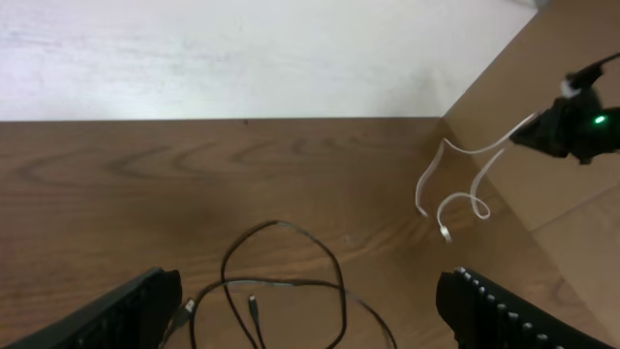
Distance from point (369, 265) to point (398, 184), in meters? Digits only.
0.234

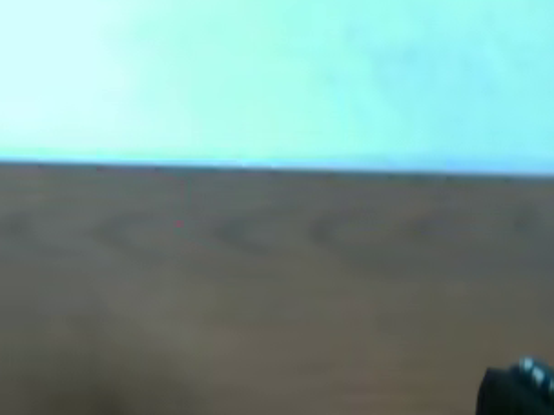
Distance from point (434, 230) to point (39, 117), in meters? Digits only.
0.410

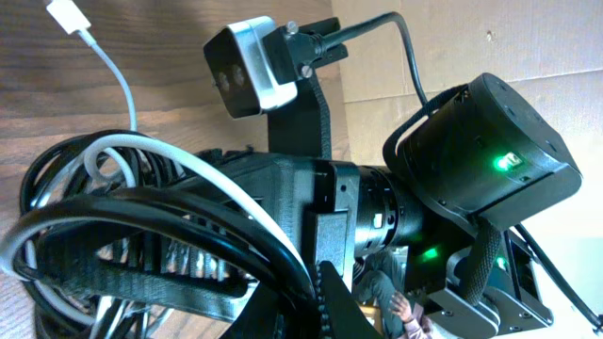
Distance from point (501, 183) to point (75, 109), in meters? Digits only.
0.299

